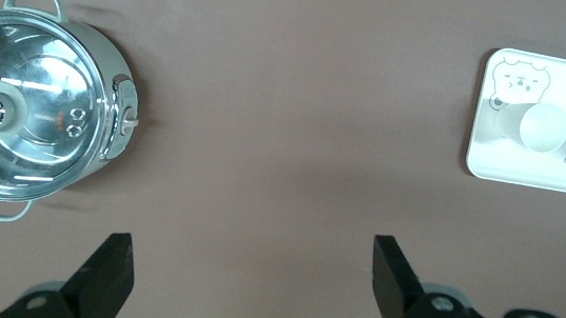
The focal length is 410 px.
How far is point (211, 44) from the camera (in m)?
0.649
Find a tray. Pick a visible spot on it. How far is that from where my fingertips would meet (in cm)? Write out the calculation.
Where the fingertips would meet: at (252, 257), depth ~ 16.4 cm
Tray: at (520, 77), depth ~ 68.2 cm
Ahead = object depth - fingertip depth = 68.2 - 16.4 = 51.8 cm
Right of the fingertips ~ 41.6 cm
Down from the fingertips ~ -10.6 cm
Distance = sqrt(ahead**2 + right**2 + down**2) = sqrt(51.8**2 + 41.6**2 + (-10.6)**2) = 67.3 cm
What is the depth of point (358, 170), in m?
0.681
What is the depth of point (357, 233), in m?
0.689
